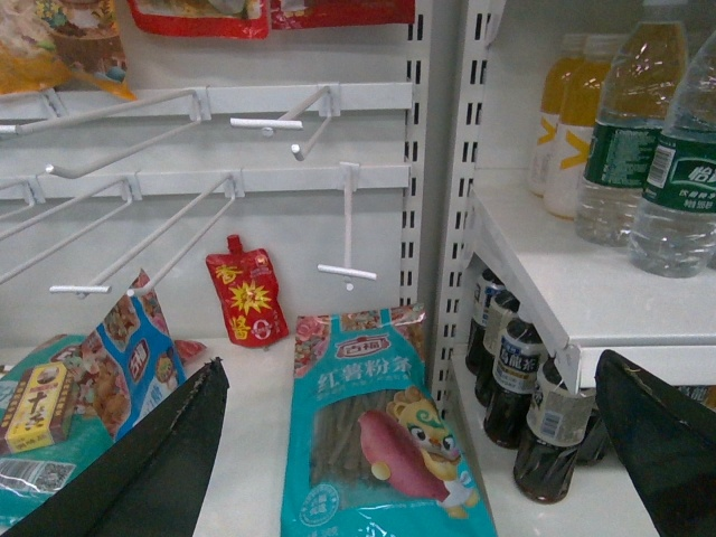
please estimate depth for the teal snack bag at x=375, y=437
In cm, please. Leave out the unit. 47.8
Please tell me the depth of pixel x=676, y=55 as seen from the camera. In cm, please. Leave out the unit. 36.1
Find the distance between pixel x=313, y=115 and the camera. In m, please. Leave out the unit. 0.552
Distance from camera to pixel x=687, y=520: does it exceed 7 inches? nope
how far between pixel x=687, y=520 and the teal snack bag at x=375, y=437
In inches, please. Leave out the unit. 16.6
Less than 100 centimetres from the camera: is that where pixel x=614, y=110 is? yep
